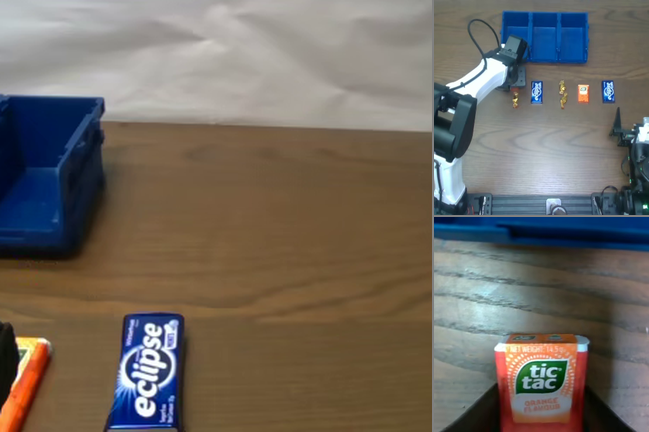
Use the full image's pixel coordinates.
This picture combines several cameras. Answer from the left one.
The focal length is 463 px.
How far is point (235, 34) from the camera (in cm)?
55.7
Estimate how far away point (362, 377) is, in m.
0.292
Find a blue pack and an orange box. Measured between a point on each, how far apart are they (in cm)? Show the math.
Blue pack: at (145, 369), depth ≈ 26.2 cm
Orange box: at (28, 376), depth ≈ 9.2 cm
Offset across the image ≈ 6.8 cm
Depth offset = 26.2 - 9.2 = 17.0 cm
Total distance = √(offset across the image² + depth offset²) = √(6.8² + 17.0²) = 18.3 cm
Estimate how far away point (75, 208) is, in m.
0.378
